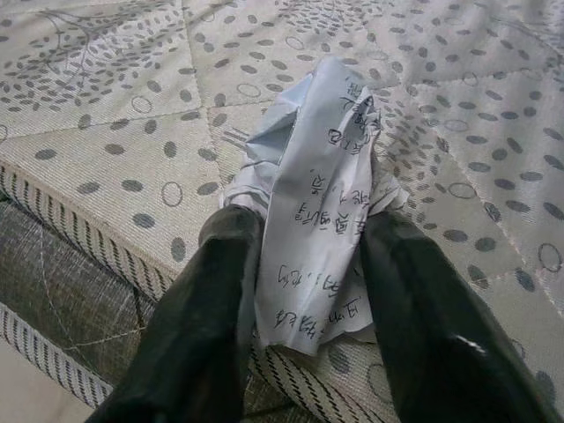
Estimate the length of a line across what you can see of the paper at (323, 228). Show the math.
Real size ≈ 7.1 cm
Edge pixels: (287, 90), (350, 331)
Apparent size = √((350 - 287)² + (331 - 90)²) = 249 px
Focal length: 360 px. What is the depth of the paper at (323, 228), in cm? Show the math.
Depth = focal length × real size / apparent size = 360 × 7.1 / 249 = 10.3 cm
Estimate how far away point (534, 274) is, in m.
0.11
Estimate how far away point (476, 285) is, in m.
0.11
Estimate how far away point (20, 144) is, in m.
0.12
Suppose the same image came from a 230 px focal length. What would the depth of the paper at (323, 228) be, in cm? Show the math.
Depth = focal length × real size / apparent size = 230 × 7.1 / 249 = 6.6 cm
